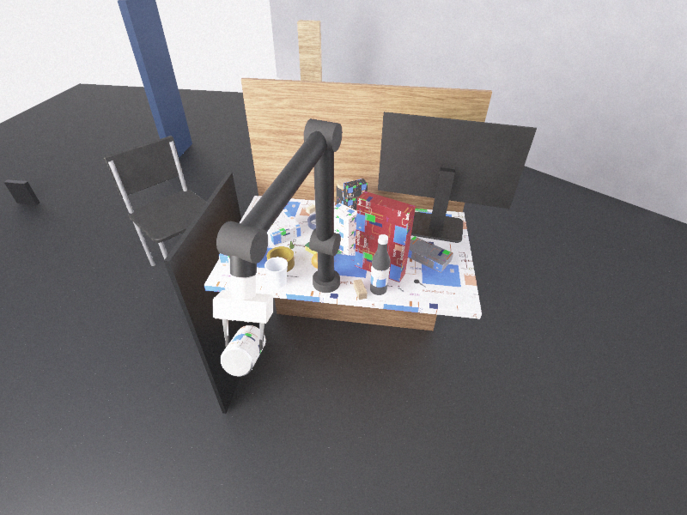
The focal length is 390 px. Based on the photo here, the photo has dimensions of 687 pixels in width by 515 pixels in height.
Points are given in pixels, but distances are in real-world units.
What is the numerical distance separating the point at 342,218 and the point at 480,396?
1.32 metres

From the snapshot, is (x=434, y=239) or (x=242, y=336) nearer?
(x=242, y=336)

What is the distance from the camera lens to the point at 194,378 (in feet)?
7.07

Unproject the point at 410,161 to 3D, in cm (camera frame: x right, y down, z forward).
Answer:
(25.4, -36.5, 150.5)

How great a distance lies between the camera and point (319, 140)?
100.1 cm

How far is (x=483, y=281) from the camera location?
2754 millimetres

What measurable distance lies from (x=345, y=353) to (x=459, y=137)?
138.4 cm

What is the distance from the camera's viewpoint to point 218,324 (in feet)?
5.90

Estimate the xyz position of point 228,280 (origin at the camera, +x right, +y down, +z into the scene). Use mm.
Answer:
(-412, 82, 1417)

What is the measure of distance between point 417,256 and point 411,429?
3.209 ft

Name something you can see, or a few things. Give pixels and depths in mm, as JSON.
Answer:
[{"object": "box", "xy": [360, 289], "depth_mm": 1345}, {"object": "can", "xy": [242, 351], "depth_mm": 861}]

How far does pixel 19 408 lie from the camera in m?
2.02

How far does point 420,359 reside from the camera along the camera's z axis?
2263mm

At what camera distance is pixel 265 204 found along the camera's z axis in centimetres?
86.7

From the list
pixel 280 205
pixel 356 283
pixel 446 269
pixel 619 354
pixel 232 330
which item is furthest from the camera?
pixel 619 354

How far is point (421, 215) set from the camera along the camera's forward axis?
1.72m

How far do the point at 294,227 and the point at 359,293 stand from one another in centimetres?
42.0
